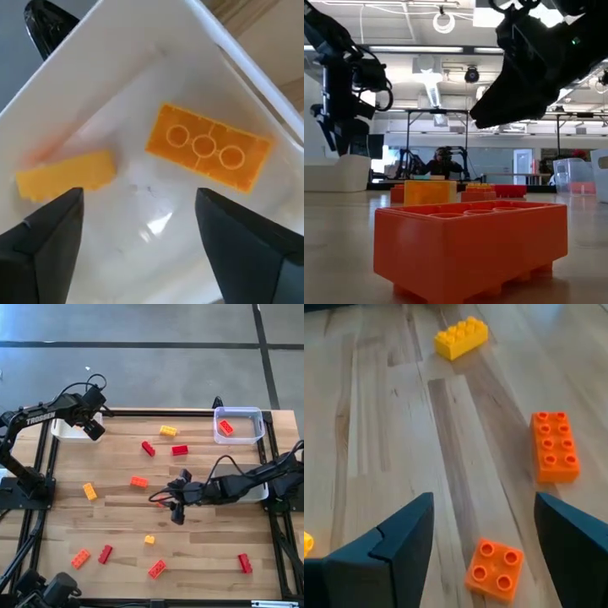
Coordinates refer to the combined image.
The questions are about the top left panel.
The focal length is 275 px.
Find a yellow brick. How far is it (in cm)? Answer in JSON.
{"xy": [66, 175], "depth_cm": 18.4}
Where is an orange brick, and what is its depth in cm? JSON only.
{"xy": [209, 156], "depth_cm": 15.6}
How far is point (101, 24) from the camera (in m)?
0.12
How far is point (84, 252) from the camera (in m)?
0.22
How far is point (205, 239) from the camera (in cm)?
9.8
